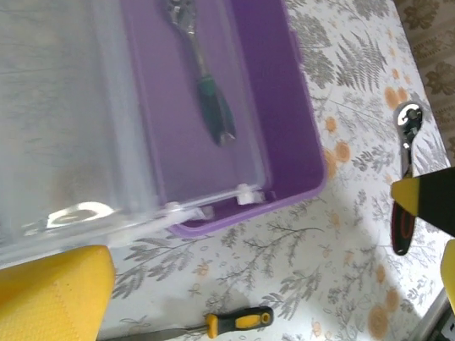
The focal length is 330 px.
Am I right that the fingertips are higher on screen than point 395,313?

Yes.

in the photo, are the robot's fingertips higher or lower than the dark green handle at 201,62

Lower.

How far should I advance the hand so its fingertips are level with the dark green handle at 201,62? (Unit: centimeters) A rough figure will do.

About 25 centimeters.

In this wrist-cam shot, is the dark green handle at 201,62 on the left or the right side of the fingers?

Left.

